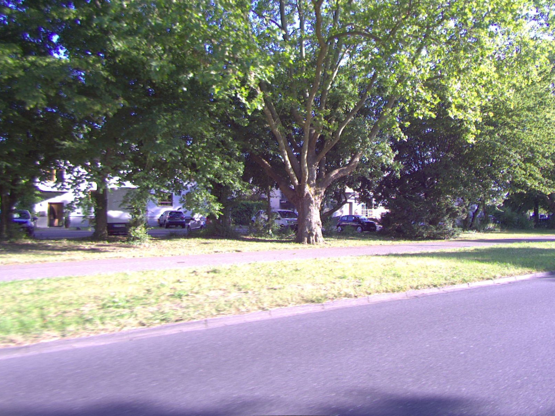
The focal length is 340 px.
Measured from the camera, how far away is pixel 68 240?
45.5 feet

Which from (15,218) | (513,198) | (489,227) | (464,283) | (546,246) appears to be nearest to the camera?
(464,283)

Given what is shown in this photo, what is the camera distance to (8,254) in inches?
406

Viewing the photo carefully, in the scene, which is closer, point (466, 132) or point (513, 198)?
point (466, 132)

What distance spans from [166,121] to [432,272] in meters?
8.67

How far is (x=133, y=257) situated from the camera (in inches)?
393

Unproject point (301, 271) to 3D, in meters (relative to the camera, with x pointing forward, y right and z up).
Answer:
(7.58, 0.55, -1.35)

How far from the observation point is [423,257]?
388 inches

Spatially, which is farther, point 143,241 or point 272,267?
point 143,241

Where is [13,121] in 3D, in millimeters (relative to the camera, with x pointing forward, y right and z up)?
(11942, -8854, 2798)

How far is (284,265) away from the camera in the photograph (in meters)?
8.16

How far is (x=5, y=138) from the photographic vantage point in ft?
38.4

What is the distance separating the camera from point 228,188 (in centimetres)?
1783

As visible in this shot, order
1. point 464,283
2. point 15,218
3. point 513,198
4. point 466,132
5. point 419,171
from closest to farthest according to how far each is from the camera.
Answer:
point 464,283 → point 15,218 → point 466,132 → point 419,171 → point 513,198

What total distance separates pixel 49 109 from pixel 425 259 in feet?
47.5

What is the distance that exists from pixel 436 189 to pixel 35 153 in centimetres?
2244

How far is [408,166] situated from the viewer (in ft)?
83.9

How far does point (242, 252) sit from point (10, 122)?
9.06m

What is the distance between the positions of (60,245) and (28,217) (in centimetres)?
593

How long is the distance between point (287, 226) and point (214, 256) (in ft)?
34.3

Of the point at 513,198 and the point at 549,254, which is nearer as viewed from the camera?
the point at 549,254

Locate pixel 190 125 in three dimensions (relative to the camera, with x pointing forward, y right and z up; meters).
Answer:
(10.72, -2.68, 2.46)

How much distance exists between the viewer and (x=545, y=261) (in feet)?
32.7
